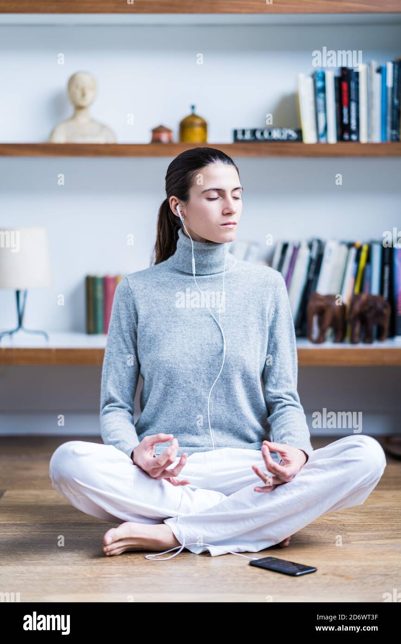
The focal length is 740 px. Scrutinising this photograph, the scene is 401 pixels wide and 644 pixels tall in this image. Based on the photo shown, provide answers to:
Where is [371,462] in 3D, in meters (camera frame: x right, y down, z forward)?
(0.35, 0.28, 1.50)

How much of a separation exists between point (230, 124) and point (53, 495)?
144 cm

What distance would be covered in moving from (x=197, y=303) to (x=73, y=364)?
81 cm

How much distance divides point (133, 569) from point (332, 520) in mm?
606

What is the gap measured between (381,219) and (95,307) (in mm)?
1106

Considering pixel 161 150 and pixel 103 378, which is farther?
pixel 161 150

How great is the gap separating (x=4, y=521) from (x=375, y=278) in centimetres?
147

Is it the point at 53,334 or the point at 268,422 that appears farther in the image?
the point at 53,334

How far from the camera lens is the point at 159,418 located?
168cm

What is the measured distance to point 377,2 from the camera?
2406mm

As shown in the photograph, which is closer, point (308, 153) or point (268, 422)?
point (268, 422)

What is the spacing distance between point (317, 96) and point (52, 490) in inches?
59.8

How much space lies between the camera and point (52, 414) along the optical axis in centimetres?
284

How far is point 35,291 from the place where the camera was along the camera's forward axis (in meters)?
2.77

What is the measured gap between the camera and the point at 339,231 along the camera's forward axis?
2.77m

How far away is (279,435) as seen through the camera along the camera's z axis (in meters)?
1.62

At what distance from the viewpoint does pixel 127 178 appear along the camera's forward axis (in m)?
2.74

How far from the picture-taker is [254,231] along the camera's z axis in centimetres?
276

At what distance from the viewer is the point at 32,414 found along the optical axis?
2840mm

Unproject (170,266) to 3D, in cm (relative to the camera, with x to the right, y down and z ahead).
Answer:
(-7, -13, 179)

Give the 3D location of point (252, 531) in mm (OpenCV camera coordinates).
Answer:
(110, 443, 1579)
